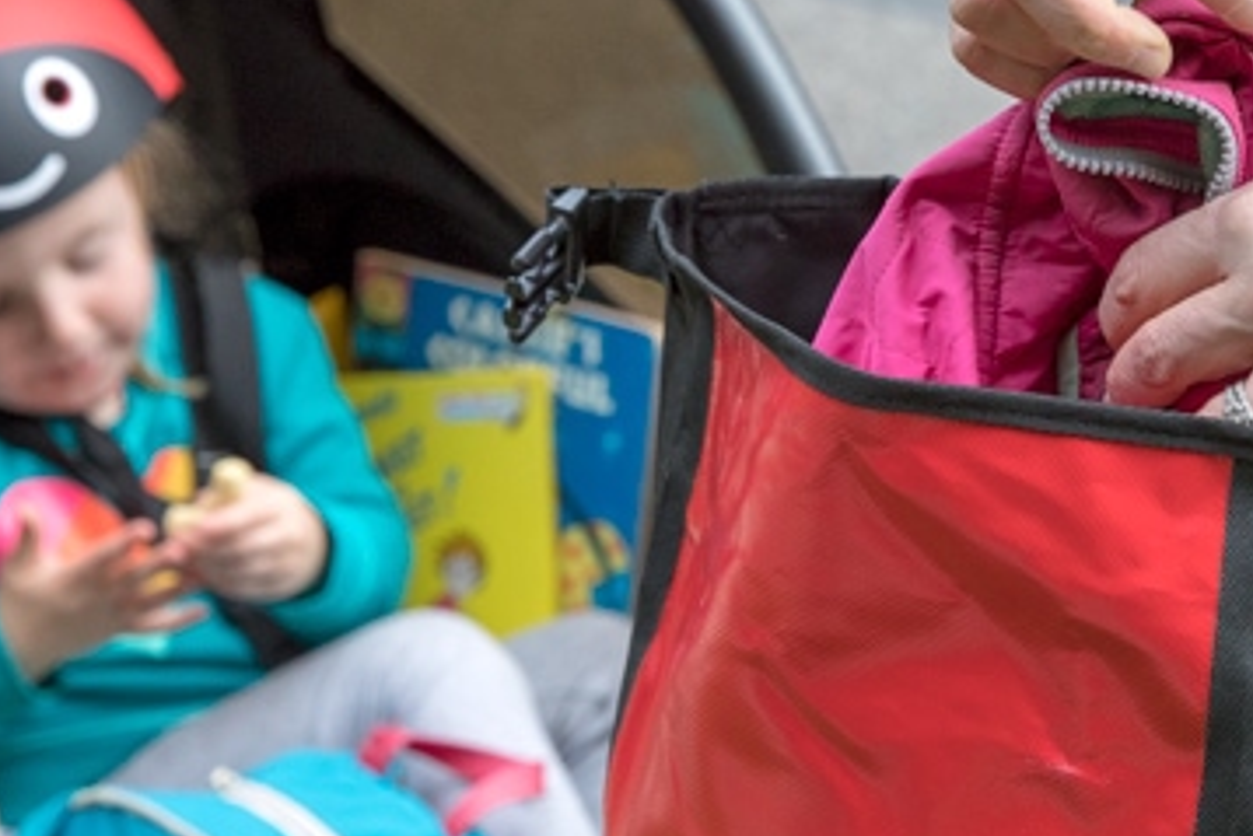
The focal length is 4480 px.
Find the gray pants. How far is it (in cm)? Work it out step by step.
Pixel: (456, 708)
Opposite edges: (148, 743), (607, 767)
Size in pixels = √((607 - 148)² + (767 - 743)²) = 460 px
Actual size ≈ 20.8 cm
Distance from the camera = focal length × actual size / size in pixels = 4480 × 20.8 / 460 = 202.6 cm
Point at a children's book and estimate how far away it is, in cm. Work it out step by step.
Pixel: (582, 393)
Opposite edges: (379, 250), (638, 571)
Size in pixels = √((638 - 379)² + (571 - 250)²) = 412 px
Actual size ≈ 20.0 cm
Distance from the camera = focal length × actual size / size in pixels = 4480 × 20.0 / 412 = 217.5 cm
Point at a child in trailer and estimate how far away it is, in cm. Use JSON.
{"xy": [71, 386], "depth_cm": 203.9}
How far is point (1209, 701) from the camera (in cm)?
133.4
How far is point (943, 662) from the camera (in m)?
1.35
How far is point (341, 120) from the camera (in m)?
2.26
